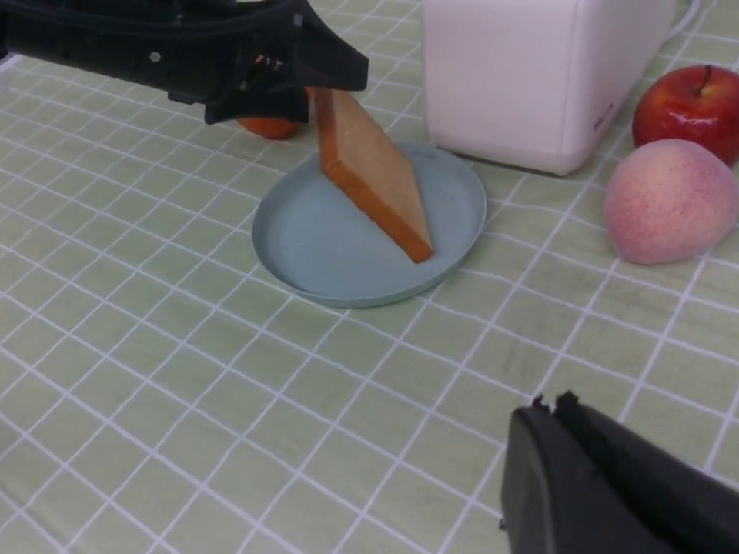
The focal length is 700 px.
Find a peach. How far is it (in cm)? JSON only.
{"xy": [673, 189], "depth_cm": 44.1}
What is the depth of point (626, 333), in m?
0.454
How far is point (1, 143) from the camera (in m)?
0.868
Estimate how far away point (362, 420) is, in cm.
46.2
